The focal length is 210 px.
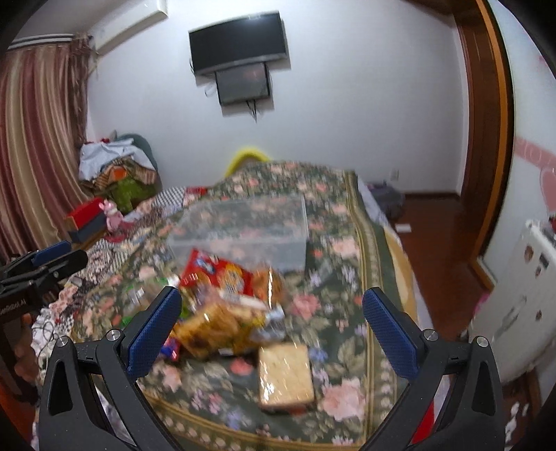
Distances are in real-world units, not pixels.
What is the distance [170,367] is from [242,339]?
118 mm

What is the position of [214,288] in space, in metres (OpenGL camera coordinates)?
(-0.079, -0.081, -0.286)

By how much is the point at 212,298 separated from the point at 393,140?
187.0 centimetres

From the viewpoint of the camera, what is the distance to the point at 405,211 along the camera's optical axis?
63.02 inches

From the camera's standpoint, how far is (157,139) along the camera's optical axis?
1.625m

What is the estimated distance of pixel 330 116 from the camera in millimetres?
1469

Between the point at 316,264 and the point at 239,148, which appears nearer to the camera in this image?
the point at 316,264

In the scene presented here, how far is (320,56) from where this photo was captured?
3.943 ft

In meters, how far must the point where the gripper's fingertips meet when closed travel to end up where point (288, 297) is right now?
0.221

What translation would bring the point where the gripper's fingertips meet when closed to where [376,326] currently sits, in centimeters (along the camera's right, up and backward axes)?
(5.1, -1.1, 3.9)

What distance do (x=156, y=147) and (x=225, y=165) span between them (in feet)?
2.280

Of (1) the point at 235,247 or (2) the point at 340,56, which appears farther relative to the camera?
(2) the point at 340,56

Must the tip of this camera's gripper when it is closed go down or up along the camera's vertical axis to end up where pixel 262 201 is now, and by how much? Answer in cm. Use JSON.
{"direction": "up", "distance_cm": 10.0}

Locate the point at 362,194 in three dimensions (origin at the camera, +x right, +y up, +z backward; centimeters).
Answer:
(33.6, 13.5, -74.2)

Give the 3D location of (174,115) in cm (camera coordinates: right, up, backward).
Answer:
(-82.4, 98.7, -151.2)

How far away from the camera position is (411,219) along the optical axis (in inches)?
58.71

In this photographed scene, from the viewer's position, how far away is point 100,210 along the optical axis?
3.331ft

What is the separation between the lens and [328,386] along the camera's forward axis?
7.82 inches

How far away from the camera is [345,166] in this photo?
1.684 meters

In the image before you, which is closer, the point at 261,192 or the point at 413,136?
the point at 261,192

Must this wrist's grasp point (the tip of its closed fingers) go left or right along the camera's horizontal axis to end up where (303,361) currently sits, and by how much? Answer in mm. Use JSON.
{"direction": "right", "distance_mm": 34}

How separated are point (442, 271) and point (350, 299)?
1.168 m

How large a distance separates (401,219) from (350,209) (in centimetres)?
118.3

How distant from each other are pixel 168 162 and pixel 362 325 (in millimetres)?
1979

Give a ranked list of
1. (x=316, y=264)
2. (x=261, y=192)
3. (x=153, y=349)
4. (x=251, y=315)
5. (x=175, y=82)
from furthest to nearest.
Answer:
1. (x=175, y=82)
2. (x=261, y=192)
3. (x=316, y=264)
4. (x=251, y=315)
5. (x=153, y=349)

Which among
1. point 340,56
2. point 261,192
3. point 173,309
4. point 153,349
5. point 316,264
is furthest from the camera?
point 340,56

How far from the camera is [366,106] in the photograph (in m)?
1.383
